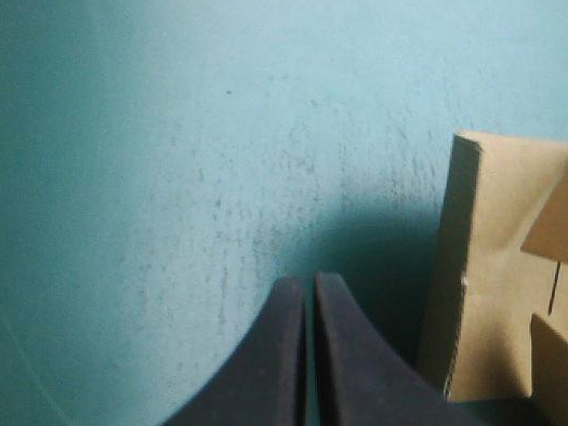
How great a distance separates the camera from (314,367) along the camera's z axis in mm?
116

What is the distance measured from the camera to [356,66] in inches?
16.56

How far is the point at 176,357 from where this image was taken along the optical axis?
1.062 feet

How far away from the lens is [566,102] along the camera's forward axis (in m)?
0.486

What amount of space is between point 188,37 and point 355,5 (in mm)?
147

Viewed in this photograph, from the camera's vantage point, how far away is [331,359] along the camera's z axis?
0.086 meters

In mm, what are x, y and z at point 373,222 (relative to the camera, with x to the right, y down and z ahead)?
(66, 7, 391)

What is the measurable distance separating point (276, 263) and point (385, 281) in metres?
0.082

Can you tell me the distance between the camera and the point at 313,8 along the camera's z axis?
1.383 feet

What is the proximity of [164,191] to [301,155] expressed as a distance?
101mm

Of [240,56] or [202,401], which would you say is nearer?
[202,401]

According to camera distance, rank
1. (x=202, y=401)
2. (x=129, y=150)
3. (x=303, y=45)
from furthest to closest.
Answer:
(x=303, y=45)
(x=129, y=150)
(x=202, y=401)

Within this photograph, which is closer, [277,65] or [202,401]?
[202,401]

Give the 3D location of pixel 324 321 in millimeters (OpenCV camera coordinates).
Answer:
(7, 19, 97)

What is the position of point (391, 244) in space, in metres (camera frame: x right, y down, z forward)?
(0.078, 0.023, 0.391)

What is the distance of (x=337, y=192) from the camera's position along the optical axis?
387mm

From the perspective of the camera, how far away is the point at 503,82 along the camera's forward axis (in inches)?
18.41

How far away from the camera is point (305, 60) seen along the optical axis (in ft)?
1.334

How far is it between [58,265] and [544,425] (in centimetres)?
34.2

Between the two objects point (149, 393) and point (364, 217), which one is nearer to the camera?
point (149, 393)

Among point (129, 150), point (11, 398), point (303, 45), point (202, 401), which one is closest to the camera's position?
point (202, 401)
